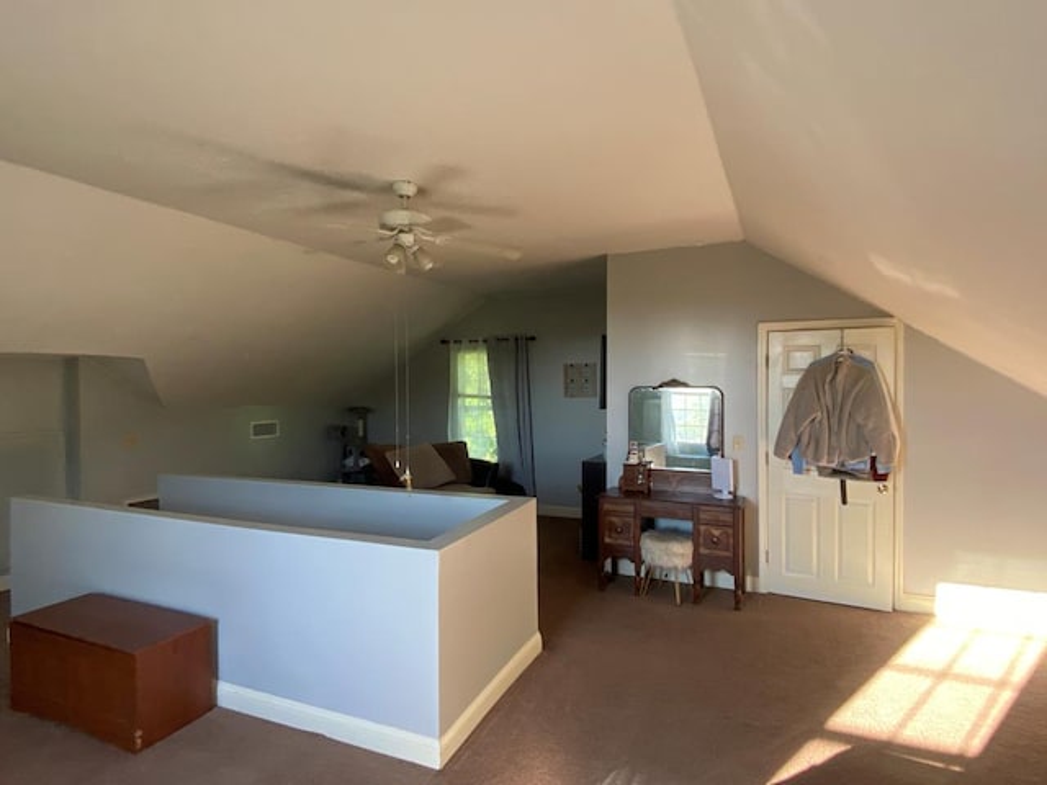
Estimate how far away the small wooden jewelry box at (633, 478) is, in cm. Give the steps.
Endpoints: (639, 461), (639, 494)
True size ≈ 24.1 cm
Size in pixels = 494 − 461 = 33 px
Focal length ≈ 590 px
Depth = focal length × true size ÷ size in pixels = 590 × 24.1 ÷ 33 = 430.9 cm
